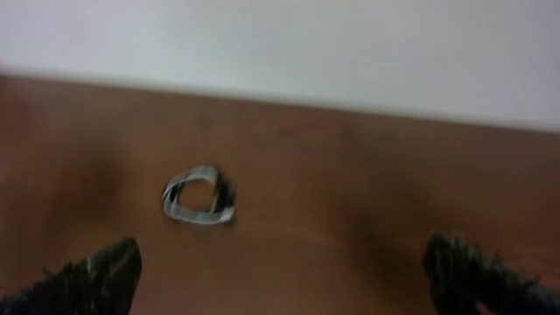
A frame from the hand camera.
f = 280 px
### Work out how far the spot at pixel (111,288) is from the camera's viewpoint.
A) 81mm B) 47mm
A) 81mm

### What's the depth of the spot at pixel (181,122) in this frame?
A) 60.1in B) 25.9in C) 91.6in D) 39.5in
B) 25.9in

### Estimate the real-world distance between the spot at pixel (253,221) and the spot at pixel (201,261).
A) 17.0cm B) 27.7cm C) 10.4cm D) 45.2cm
C) 10.4cm

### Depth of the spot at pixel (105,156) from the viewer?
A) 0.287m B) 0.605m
B) 0.605m

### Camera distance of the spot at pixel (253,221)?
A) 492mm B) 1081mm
A) 492mm

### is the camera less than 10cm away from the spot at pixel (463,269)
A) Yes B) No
A) Yes

